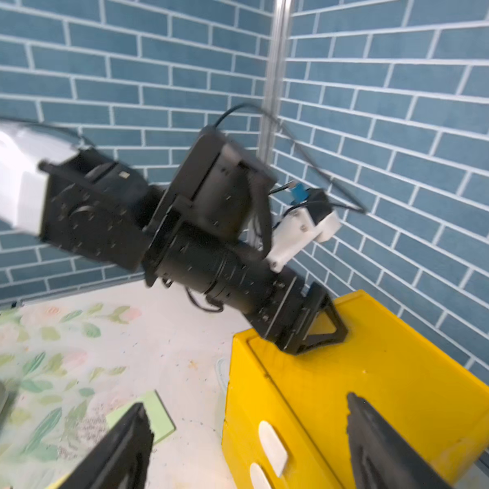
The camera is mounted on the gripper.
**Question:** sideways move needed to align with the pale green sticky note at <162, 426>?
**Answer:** For the fingers to line up with the pale green sticky note at <162, 426>, the hand should shift 5.0 in left.

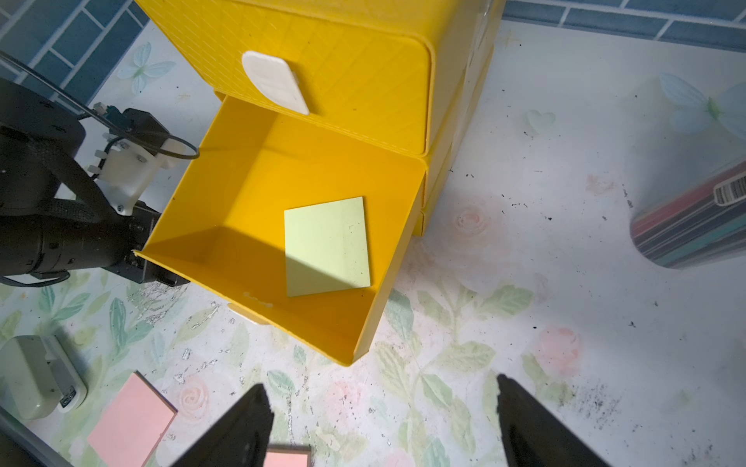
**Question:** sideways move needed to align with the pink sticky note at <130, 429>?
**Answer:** For the fingers to line up with the pink sticky note at <130, 429>, the hand should shift 11.0 in left.

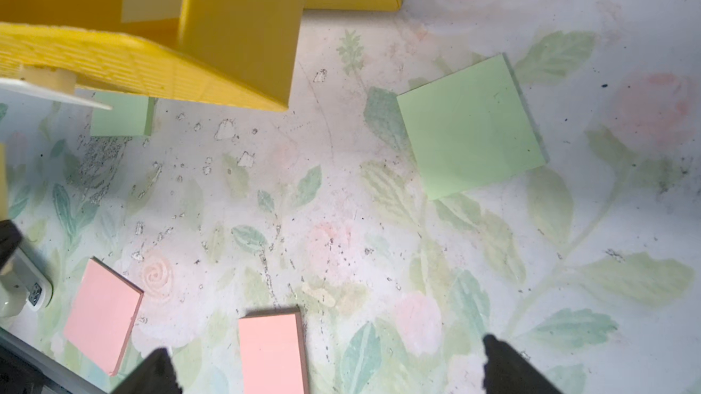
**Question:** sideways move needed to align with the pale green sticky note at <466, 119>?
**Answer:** For the fingers to line up with the pale green sticky note at <466, 119>, the hand should shift 4.0 in right.

